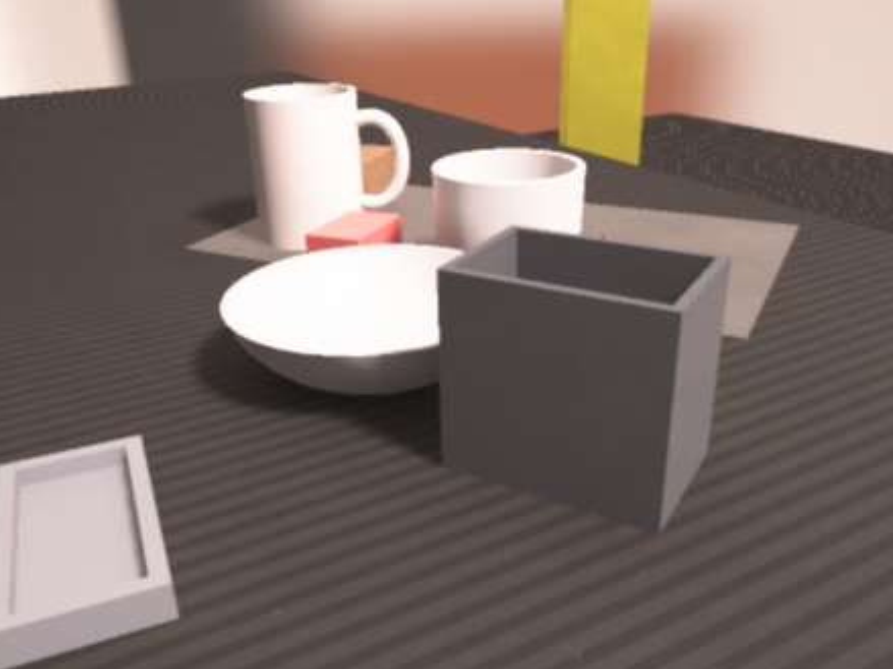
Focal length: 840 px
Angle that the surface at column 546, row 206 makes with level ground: 89°
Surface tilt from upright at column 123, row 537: 90°
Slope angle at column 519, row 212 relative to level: 89°
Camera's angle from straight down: 66°
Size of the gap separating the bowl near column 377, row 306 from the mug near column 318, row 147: 4.9 inches
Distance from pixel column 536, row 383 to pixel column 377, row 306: 7.5 inches
